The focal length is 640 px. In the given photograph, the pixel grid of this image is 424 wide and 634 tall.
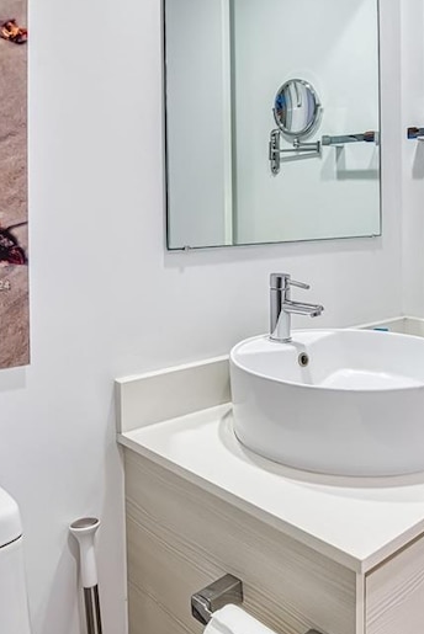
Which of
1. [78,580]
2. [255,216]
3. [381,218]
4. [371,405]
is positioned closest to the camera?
[371,405]

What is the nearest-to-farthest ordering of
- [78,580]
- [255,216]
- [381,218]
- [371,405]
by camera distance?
[371,405] < [78,580] < [255,216] < [381,218]

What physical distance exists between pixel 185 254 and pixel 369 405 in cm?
57

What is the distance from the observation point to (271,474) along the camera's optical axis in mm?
1155

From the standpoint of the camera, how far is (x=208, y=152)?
1457 millimetres

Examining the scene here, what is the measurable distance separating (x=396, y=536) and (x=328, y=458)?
0.21 metres

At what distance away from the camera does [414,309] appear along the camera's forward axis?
6.50ft

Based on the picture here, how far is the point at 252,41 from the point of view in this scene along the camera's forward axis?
5.05 feet

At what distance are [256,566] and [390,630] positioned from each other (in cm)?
23

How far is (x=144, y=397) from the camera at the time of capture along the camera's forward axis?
1.38m

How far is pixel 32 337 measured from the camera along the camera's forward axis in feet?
4.00

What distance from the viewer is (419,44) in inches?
73.2

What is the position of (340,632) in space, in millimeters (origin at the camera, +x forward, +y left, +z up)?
(932, -185, -448)

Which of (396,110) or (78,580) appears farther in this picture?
(396,110)

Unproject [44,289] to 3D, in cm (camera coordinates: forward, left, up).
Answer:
(122, 31, 5)

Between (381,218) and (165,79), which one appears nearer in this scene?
(165,79)

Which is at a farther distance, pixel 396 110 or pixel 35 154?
pixel 396 110

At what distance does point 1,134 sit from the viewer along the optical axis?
113cm

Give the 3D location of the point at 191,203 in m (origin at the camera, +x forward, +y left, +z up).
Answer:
(1.43, 0.04, 0.25)

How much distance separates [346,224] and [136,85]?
2.47 feet

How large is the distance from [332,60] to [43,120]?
0.90 meters

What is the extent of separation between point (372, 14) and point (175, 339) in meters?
1.15

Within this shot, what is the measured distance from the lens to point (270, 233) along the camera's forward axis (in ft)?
5.28
